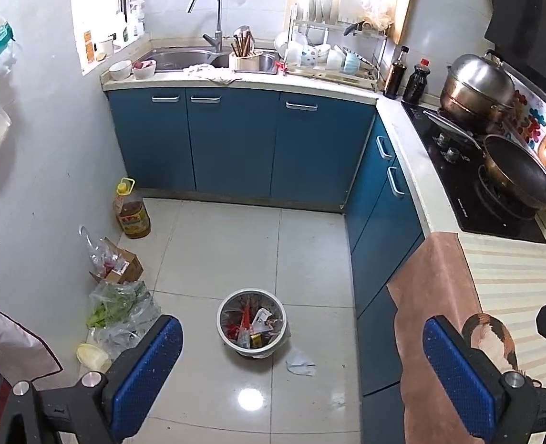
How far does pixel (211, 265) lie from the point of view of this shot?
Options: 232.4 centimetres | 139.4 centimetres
139.4 centimetres

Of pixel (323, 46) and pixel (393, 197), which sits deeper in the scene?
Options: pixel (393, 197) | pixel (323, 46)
pixel (323, 46)

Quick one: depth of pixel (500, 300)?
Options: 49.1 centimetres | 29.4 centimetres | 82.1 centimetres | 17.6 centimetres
49.1 centimetres

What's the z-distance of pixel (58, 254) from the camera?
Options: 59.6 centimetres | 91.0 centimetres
91.0 centimetres

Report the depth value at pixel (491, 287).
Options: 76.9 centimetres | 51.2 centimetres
51.2 centimetres

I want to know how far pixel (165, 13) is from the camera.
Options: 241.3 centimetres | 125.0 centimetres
125.0 centimetres

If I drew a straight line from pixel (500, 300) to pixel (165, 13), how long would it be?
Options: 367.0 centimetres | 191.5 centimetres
191.5 centimetres

